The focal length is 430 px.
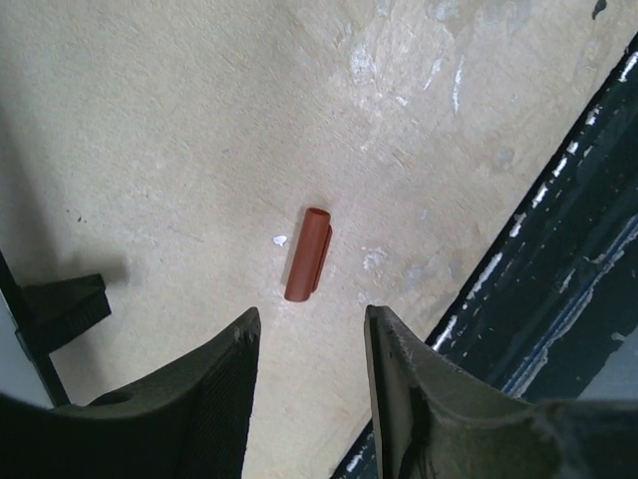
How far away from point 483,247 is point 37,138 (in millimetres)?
196

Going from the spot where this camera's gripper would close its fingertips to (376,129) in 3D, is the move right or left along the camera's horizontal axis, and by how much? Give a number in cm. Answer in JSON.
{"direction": "right", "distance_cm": 2.3}

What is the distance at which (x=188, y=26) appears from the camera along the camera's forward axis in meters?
0.155

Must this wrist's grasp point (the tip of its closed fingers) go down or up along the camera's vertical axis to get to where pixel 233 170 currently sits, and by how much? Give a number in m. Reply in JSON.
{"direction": "up", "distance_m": 0.054}

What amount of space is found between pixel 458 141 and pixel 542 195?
0.054 m

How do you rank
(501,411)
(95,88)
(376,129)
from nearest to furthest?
(501,411), (95,88), (376,129)

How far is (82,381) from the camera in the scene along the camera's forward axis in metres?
0.201

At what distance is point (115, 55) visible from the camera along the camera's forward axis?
6.09 inches

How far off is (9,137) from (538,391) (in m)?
0.287

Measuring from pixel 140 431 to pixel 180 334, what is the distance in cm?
15.4

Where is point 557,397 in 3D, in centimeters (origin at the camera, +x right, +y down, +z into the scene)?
(14.6, 9.6, 25.0)

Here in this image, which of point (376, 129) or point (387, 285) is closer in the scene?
point (376, 129)

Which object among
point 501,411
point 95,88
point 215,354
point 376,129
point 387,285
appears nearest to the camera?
point 501,411

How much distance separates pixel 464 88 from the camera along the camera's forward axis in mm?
179

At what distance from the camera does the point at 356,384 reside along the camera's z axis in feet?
0.757

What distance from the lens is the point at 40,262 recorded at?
17.8 centimetres

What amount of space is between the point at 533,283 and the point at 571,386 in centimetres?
8.3

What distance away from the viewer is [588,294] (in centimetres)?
22.6

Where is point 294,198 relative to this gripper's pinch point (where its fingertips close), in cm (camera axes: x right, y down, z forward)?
(-1.1, -4.4, 3.7)

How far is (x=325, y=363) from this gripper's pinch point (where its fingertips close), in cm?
8.3

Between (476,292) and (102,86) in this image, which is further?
(476,292)

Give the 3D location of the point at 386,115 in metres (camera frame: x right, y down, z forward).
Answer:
(0.028, -0.052, 0.178)

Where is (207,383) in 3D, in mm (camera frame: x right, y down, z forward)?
(-21, 28, 83)

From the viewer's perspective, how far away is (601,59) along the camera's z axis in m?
0.183

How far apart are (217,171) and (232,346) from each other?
9.1 centimetres

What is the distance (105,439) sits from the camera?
47 millimetres

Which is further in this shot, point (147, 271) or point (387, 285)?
point (387, 285)
